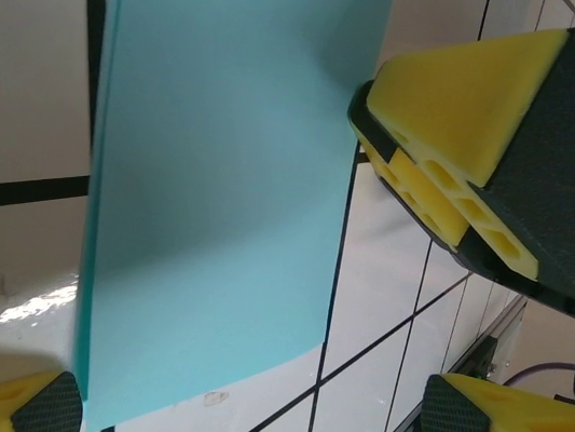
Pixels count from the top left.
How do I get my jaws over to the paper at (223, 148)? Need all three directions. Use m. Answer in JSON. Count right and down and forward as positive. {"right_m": -0.01, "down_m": -0.04, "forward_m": 0.04}
